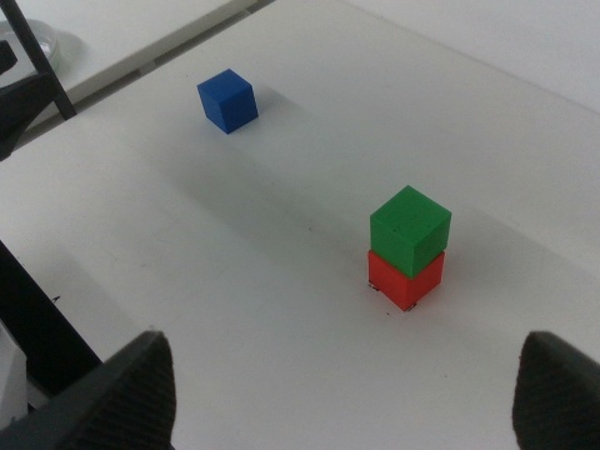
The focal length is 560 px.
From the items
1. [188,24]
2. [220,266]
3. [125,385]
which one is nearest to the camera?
[125,385]

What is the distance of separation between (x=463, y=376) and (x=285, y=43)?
0.54m

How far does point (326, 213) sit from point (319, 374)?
18.4 cm

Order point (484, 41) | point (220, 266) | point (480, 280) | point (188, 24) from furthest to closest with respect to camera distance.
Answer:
point (188, 24) > point (484, 41) > point (220, 266) > point (480, 280)

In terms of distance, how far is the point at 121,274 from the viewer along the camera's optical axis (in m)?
0.60

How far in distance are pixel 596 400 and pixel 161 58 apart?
0.87 m

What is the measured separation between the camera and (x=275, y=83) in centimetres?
76.3

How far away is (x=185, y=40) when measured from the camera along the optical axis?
88.1cm

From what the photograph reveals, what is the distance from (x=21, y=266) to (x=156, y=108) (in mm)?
267

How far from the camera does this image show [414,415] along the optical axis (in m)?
0.47

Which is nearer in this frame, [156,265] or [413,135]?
[156,265]

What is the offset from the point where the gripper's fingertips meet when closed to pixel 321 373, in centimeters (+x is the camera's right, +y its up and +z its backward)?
(1.0, -10.1, -38.7)

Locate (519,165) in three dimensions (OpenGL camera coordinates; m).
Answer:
(0.245, 0.066, -0.628)

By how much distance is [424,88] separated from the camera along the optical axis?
72.6cm

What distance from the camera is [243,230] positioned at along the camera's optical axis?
0.62 m

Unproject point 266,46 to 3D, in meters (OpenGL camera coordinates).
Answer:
(-0.047, 0.256, -0.815)

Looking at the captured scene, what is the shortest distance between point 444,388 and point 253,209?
0.28m

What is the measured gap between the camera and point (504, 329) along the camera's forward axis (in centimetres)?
51.1

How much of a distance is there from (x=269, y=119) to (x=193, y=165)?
115 millimetres

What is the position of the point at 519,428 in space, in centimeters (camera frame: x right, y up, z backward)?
(4.5, -4.2, -11.6)

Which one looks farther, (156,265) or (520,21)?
(520,21)

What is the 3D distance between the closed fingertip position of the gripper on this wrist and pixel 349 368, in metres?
0.40

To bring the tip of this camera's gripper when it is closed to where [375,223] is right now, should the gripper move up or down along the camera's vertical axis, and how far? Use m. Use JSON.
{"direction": "up", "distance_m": 0.033}

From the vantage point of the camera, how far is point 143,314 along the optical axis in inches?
22.25

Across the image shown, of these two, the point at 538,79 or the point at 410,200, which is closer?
the point at 410,200

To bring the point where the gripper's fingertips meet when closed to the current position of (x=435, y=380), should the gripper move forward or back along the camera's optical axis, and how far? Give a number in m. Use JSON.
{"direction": "forward", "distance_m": 0.371}

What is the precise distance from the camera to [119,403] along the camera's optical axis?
0.299 ft
